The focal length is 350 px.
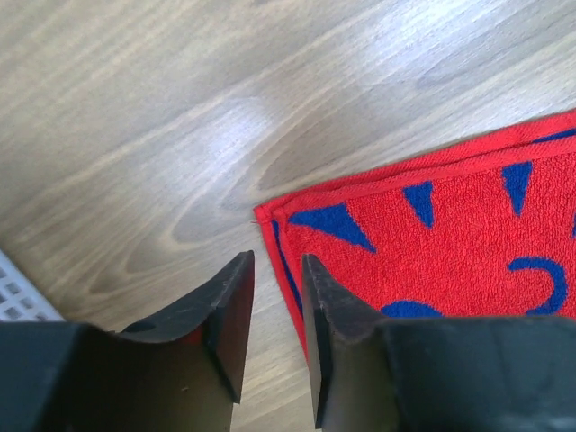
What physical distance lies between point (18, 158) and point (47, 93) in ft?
0.13

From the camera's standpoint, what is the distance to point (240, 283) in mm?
112

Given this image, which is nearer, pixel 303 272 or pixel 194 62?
pixel 303 272

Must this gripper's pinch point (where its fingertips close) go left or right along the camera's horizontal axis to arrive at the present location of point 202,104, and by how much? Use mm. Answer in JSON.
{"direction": "left", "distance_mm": 39}

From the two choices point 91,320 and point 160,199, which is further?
point 91,320

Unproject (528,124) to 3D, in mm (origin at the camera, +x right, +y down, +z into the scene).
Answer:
(123, -50, 180)

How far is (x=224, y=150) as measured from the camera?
0.18 meters

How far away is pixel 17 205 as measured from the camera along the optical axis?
19.3 cm

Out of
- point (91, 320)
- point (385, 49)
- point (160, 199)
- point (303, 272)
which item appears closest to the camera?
point (303, 272)

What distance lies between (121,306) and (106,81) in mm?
127

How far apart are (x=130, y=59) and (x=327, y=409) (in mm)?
178

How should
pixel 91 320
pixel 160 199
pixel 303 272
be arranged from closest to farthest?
pixel 303 272, pixel 160 199, pixel 91 320

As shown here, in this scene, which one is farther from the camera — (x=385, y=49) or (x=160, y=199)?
(x=160, y=199)

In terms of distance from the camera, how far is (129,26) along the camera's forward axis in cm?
16.8

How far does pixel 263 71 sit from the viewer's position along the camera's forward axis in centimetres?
17.4

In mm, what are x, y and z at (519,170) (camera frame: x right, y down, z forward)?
(120, -27, 183)

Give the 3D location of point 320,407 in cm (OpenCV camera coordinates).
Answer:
(0.6, 3.6, 6.8)

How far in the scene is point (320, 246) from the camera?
197mm

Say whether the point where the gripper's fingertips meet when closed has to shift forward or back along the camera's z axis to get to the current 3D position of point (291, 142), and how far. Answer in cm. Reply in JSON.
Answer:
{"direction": "forward", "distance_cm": 3.4}

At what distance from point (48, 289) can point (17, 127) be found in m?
0.09

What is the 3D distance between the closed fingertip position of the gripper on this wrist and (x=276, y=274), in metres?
0.06

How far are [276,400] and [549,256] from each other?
0.19m

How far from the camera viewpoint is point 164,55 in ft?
0.56

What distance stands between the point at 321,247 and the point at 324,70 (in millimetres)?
92

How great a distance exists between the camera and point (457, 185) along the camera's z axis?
186 mm

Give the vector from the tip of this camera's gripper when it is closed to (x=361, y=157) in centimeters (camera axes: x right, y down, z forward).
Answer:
(4.3, -5.0, 3.6)

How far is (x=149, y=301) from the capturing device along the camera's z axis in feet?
0.69
